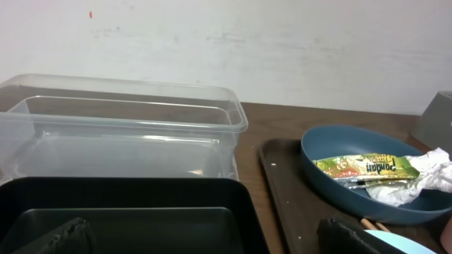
1. Which way does the blue bowl located at (331, 141) need to move, left or right, to be horizontally centred in the photo?
A) right
B) left
B
2. To line up with the tray located at (301, 207), should the gripper sidestep left or right?
A) right
B) left
A
3. Take the tray located at (301, 207) as the reference point: in the frame, is the blue bowl located at (331, 141) up or down from it?
A) up
B) down
A
4. If the gripper travels 12 inches the way it's pointing, do its fingertips pass the point level with the tray located at (301, 207)?
A) No
B) Yes
B
